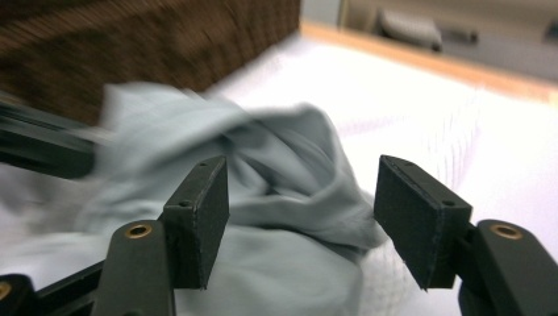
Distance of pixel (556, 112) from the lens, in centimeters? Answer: The camera is 30.6 cm from pixel (556, 112).
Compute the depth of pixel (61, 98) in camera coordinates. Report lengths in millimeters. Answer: Its depth is about 199 mm.
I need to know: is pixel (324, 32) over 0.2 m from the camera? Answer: Yes
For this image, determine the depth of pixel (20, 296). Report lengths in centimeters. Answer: About 5.5 cm from the camera.
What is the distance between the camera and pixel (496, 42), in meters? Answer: Approximately 1.630 m.
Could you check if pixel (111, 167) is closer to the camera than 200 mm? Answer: Yes
